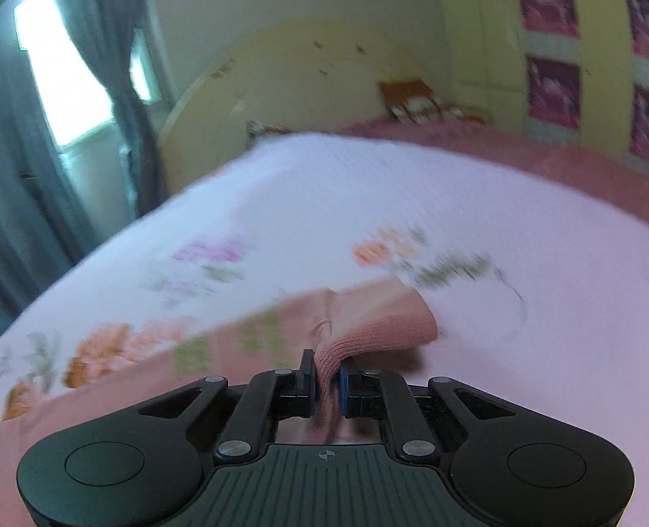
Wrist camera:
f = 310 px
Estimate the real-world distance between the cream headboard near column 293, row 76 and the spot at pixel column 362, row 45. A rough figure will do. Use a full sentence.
The distance from the cream headboard near column 293, row 76 to the spot at pixel column 362, row 45 is 20 inches.
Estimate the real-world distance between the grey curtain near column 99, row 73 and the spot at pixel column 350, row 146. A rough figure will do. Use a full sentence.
The distance from the grey curtain near column 99, row 73 to the spot at pixel column 350, row 146 is 41 inches.
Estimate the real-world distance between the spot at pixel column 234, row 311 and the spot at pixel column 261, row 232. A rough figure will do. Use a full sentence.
The distance from the spot at pixel column 234, row 311 to the spot at pixel column 261, row 232 is 5 inches.
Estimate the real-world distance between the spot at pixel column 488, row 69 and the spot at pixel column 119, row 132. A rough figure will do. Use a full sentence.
The distance from the spot at pixel column 488, row 69 to the spot at pixel column 119, row 132 is 88 inches.
